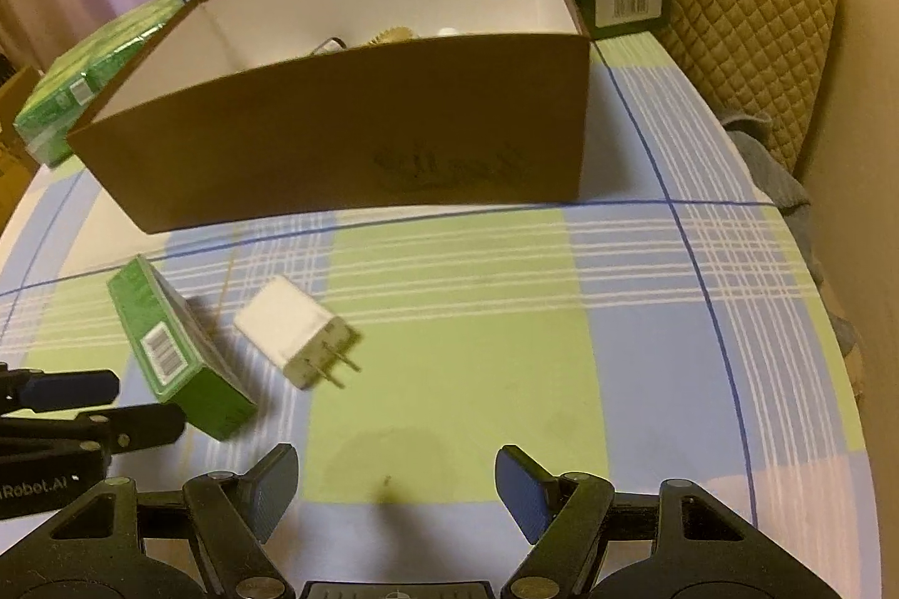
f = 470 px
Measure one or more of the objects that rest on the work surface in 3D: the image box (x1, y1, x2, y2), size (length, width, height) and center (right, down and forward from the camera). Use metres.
white power adapter: [234, 275, 359, 389], [0.062, 0.040, 0.024], [-0.081, 0.020, 0.243] m

